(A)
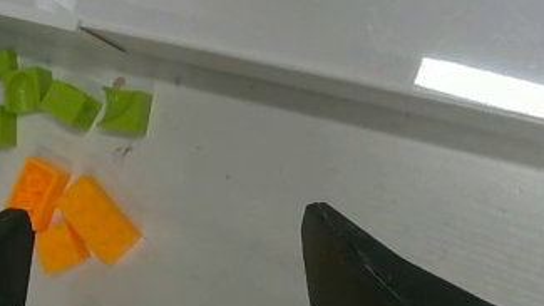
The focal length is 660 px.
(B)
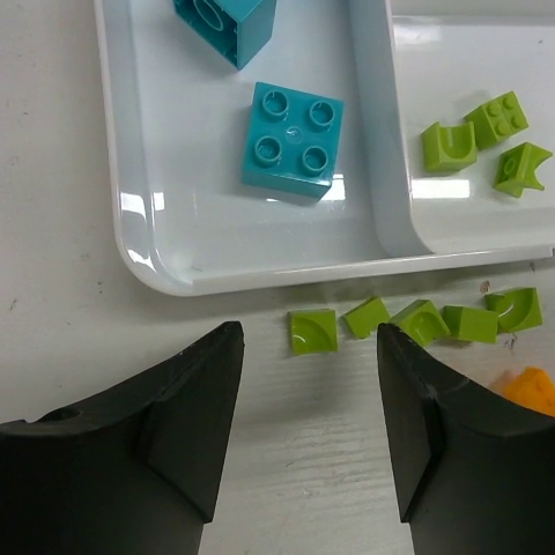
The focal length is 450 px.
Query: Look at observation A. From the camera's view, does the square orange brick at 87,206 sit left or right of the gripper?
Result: left
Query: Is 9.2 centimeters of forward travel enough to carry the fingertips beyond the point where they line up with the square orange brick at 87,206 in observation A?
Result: Yep
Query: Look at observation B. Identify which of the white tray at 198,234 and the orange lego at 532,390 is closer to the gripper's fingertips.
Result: white tray
